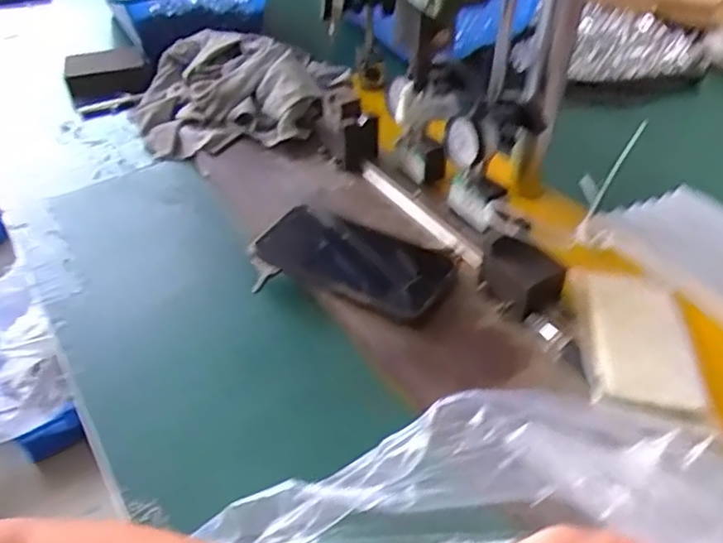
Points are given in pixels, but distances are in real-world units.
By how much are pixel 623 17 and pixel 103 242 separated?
2.326ft

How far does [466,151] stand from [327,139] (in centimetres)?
21.0

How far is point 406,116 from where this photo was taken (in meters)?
0.496

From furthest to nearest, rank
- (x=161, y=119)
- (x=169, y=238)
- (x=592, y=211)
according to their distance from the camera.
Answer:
(x=161, y=119) > (x=169, y=238) > (x=592, y=211)

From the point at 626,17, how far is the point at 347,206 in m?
0.530

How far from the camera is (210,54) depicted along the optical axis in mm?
734

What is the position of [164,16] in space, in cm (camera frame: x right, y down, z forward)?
(-26.1, -33.7, 85.8)

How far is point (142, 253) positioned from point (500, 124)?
1.122 feet

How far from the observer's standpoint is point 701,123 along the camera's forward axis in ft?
2.468

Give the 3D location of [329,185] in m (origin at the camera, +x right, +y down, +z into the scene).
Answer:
(-0.031, -0.083, 0.628)

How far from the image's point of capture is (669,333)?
0.449m

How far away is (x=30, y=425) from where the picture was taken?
1.233m

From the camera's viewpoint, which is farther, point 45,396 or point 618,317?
point 45,396

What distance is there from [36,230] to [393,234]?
345 mm

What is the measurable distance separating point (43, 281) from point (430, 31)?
39.8 cm

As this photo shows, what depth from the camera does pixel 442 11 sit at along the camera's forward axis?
0.410 metres

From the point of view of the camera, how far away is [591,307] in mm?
463

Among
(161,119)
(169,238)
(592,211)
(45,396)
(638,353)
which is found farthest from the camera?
(45,396)

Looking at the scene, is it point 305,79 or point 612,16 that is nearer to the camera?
point 305,79

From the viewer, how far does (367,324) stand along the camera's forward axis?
0.479 metres

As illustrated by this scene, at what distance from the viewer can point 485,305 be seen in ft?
1.625

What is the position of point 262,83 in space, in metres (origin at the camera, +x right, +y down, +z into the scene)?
(-0.105, -0.200, 0.689)

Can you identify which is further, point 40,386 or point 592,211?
point 40,386
